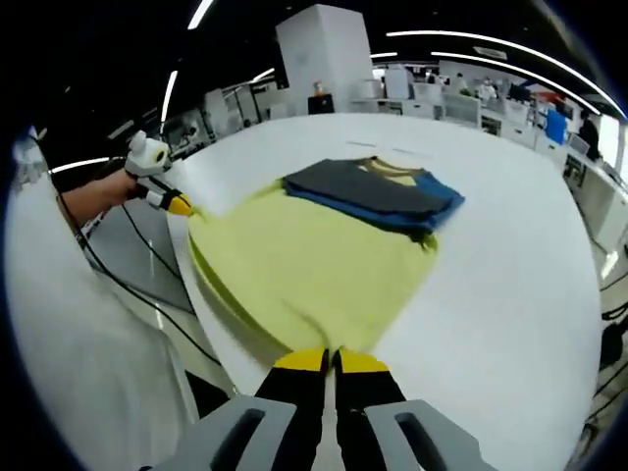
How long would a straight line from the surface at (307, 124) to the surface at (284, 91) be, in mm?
About 2747 mm.
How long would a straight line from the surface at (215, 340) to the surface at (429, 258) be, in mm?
About 258 mm.
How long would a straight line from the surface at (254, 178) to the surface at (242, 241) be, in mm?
About 291 mm.
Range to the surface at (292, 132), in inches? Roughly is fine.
About 35 in.
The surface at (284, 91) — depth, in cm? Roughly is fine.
About 275 cm.
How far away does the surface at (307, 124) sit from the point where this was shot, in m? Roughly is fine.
About 1.01 m.
